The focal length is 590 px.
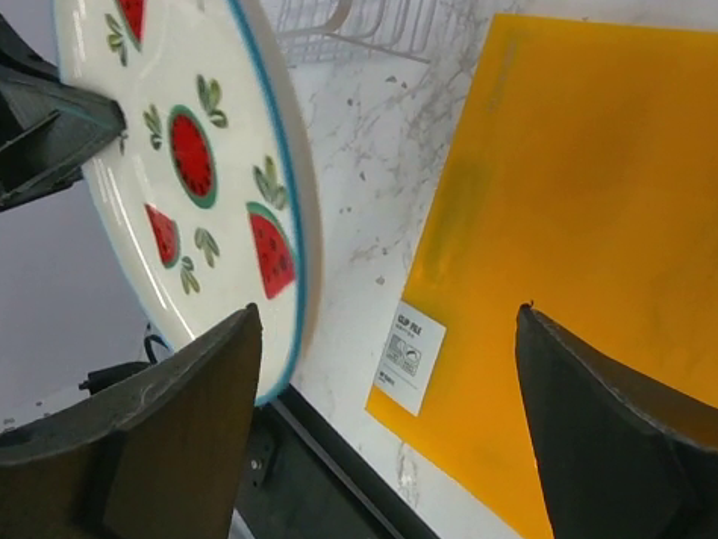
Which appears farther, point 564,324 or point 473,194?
point 473,194

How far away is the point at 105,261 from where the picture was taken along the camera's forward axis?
849 mm

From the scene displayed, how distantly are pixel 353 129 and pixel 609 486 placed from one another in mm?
511

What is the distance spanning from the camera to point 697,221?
0.303 metres

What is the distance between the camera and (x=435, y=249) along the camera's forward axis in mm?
436

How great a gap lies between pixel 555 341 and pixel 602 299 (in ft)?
0.822

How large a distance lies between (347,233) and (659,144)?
296 mm

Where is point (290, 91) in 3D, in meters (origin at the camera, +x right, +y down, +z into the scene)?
(-0.019, -0.048, 0.160)

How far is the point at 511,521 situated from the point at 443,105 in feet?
1.015

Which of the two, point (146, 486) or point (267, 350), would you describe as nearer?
point (146, 486)

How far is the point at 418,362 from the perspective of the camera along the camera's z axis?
0.432 metres

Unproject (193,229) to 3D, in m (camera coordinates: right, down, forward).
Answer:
(-0.071, -0.017, 0.258)

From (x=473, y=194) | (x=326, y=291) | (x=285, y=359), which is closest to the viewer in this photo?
(x=285, y=359)

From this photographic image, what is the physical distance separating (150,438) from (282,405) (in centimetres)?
53.0

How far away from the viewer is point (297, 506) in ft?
1.810

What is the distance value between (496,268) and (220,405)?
306mm

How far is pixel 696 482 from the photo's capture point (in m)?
0.060

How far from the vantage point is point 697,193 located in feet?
0.999

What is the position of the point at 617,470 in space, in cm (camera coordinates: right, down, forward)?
(3.6, 2.8, 8.2)

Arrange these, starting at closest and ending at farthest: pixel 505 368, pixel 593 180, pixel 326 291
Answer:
pixel 593 180 → pixel 505 368 → pixel 326 291

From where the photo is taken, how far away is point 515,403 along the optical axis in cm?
37.8

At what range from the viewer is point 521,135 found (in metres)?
0.388

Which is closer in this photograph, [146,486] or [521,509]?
[146,486]
